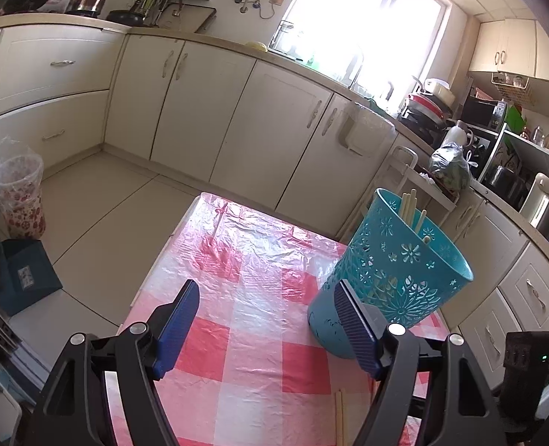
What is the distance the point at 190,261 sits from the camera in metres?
0.23

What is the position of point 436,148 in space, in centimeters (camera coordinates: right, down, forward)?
(107.6, -48.9, 117.0)

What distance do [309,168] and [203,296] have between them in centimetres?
93.6

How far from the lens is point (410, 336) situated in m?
0.07

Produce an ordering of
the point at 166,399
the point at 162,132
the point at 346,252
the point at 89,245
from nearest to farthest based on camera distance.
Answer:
1. the point at 166,399
2. the point at 346,252
3. the point at 89,245
4. the point at 162,132

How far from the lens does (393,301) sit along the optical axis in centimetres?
16.2

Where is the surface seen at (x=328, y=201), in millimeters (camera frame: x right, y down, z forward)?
(274, -107, 1134)

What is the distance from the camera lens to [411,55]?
1.14 meters

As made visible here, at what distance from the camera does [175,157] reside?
1.07 metres

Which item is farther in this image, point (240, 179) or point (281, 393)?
point (240, 179)

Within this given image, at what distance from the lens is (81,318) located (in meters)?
0.42

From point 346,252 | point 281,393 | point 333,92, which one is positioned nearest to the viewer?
point 281,393

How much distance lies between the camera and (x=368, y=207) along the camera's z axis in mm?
1050

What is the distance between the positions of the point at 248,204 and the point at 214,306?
1.00m

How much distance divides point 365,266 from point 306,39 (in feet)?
5.41

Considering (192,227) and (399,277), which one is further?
(192,227)

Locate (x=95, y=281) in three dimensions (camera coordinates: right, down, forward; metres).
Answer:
(-0.551, 0.181, 0.527)

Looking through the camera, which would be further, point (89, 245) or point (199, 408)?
point (89, 245)

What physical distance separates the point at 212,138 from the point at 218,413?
107.3 centimetres

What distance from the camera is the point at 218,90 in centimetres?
88.5

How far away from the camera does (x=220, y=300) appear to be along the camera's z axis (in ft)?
0.70

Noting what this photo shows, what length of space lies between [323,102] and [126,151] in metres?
1.08

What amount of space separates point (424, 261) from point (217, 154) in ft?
3.46
